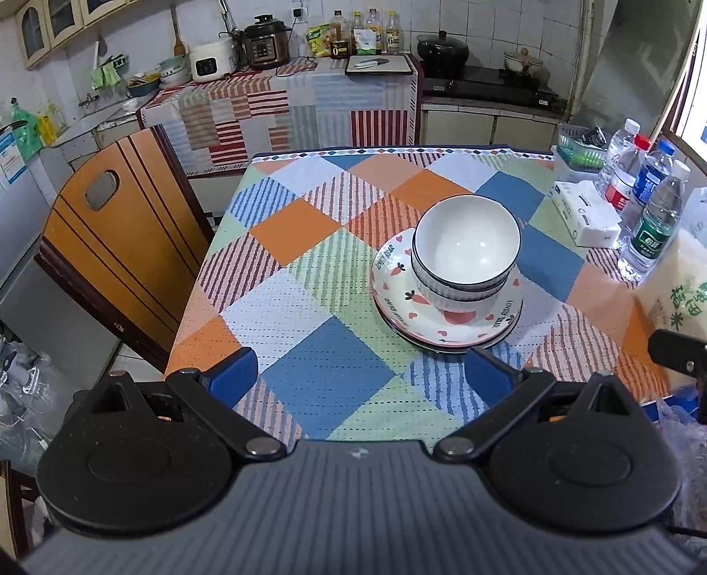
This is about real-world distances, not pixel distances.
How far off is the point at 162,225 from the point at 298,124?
93.7 cm

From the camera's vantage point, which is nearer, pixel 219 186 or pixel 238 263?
pixel 238 263

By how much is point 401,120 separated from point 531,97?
2.154ft

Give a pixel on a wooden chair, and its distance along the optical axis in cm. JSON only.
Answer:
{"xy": [119, 247], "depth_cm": 52.1}

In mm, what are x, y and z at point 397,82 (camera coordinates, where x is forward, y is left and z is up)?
(1213, -169, 804)

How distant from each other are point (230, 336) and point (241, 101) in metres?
1.248

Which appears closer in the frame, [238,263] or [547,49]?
[238,263]

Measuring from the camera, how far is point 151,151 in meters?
0.580

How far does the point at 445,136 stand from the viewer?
55.06 inches

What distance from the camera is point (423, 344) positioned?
36.3 centimetres

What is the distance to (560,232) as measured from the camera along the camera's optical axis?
52.2 centimetres

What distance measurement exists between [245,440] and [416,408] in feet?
1.053

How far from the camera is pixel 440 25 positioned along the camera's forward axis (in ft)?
4.336

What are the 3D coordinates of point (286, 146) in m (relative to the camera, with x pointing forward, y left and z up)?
(1.450, 0.333, 0.601)

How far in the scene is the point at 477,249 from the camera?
0.355 m

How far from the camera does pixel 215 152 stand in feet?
4.772

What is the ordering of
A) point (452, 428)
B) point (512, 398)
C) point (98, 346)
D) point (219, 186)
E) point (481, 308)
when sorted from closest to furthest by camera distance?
point (512, 398), point (452, 428), point (481, 308), point (98, 346), point (219, 186)

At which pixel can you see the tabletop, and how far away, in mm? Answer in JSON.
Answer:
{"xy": [309, 389], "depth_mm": 373}

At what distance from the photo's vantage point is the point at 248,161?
1.505m
